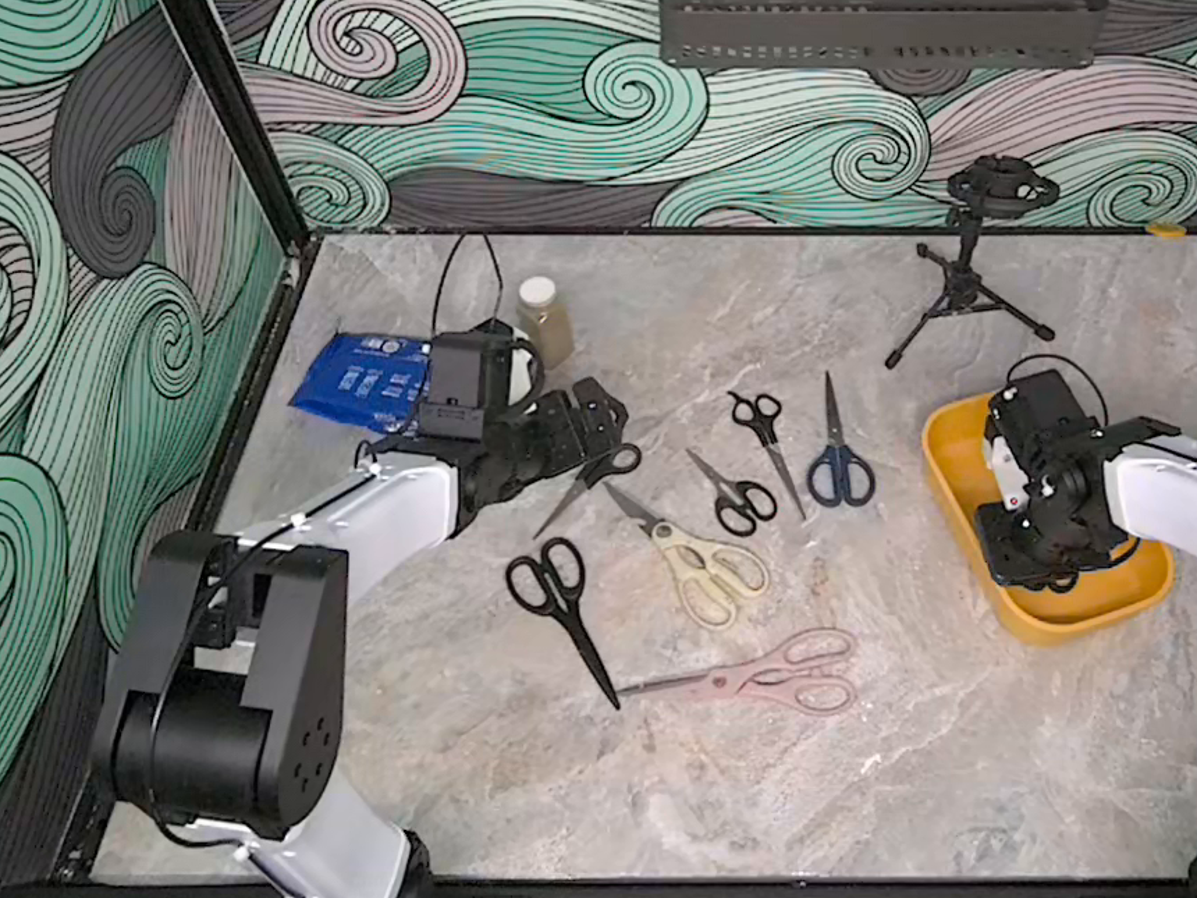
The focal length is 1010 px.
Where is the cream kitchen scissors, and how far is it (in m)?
(707, 577), 0.938 m
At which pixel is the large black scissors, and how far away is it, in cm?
(551, 584), 94.1 cm
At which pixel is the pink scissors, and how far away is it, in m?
(792, 673), 0.885 m
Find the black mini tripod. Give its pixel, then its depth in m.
(995, 187), 0.887 m
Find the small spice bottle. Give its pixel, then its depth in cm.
(547, 322), 104.8 cm
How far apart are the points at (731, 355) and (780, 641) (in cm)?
32.9
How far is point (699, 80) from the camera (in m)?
1.127
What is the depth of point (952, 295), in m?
1.103
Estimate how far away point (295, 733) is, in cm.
45.7
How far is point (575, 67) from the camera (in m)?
1.109
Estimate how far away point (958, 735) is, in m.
0.857
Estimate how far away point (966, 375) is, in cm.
110.2
